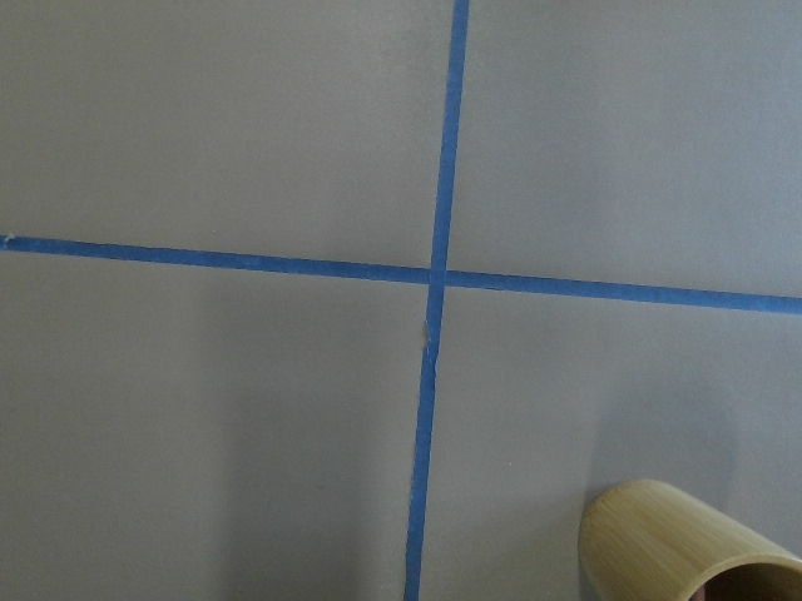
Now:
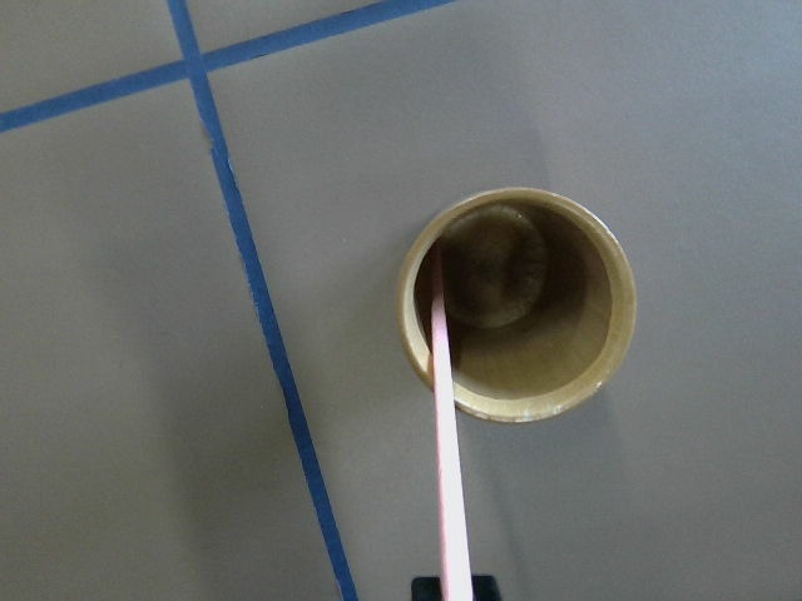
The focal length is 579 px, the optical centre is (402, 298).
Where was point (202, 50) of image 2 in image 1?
[448, 267]
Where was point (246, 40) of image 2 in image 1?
[487, 273]
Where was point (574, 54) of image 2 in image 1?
[754, 380]
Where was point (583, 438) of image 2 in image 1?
out of view
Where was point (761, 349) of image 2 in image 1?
out of view
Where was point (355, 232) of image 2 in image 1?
[521, 460]
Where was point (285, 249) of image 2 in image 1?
[455, 453]
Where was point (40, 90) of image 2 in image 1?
[302, 250]
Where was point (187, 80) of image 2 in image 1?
[426, 286]
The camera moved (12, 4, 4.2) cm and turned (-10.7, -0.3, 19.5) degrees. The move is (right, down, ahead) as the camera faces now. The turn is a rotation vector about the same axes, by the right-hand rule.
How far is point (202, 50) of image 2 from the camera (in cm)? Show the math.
Match in image 1: (448, 267)
Lens distortion: small
Without the rotation = (448, 267) rotated by (10.7, 0.3, -19.5) degrees = (420, 144)
Parallax in x = 420 - 202 = 218 px
Pixels from centre = 420 - 402 = 18 px
Depth = (focal length * move right - pixels from centre * move ahead) / parallax = (579 * 12 - 18 * 4.2) / 218 = (6948 - 75.6) / 218 = 6872.4 / 218 = 31.5 cm
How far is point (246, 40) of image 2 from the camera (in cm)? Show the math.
Match in image 1: (487, 273)
Lens distortion: small
Without the rotation = (487, 273) rotated by (10.7, 0.3, -19.5) degrees = (460, 136)
Parallax in x = 460 - 246 = 214 px
Pixels from centre = 460 - 402 = 58 px
Depth = (focal length * move right - pixels from centre * move ahead) / parallax = (579 * 12 - 58 * 4.2) / 214 = (6948 - 243.6) / 214 = 6704.4 / 214 = 31.3 cm
